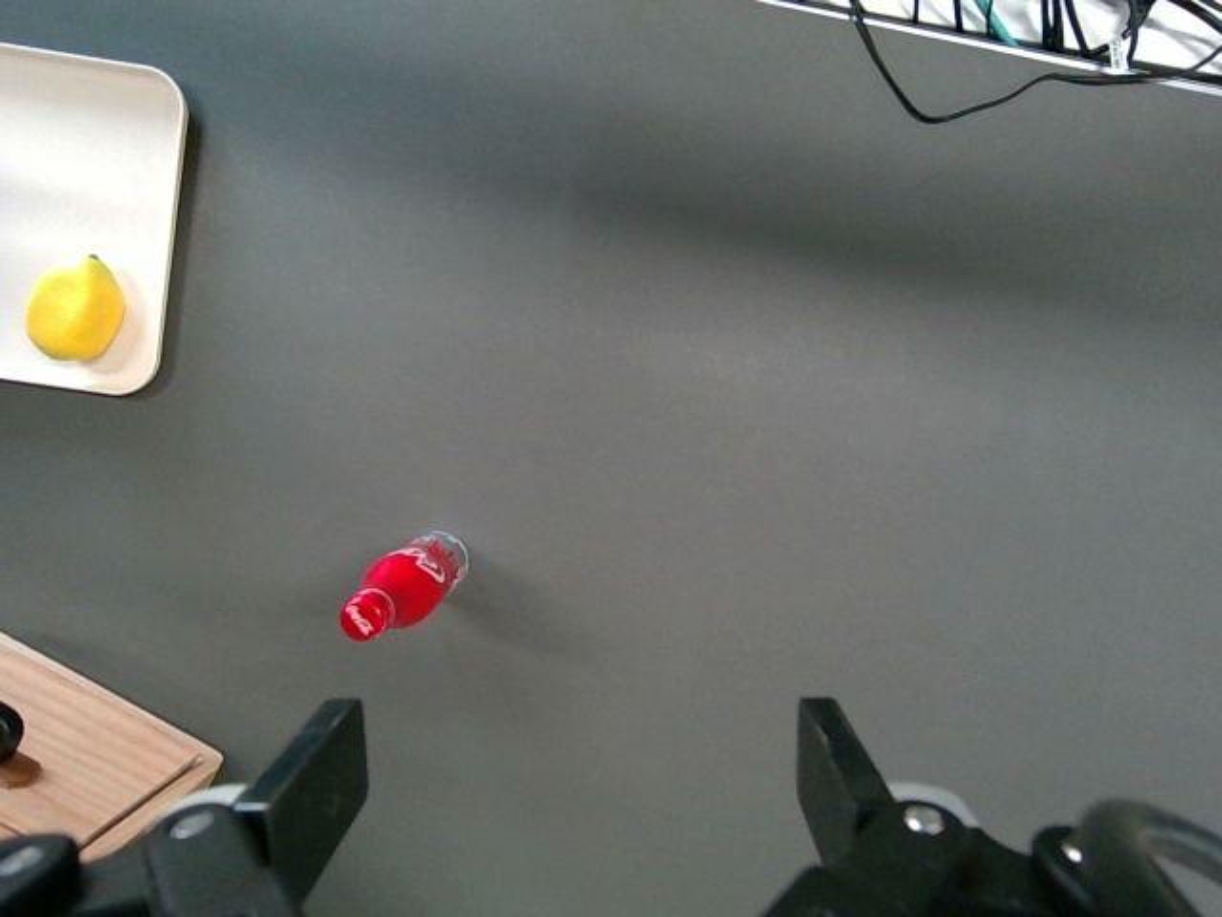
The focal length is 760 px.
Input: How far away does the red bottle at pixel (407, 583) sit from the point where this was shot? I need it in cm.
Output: 54.1 cm.
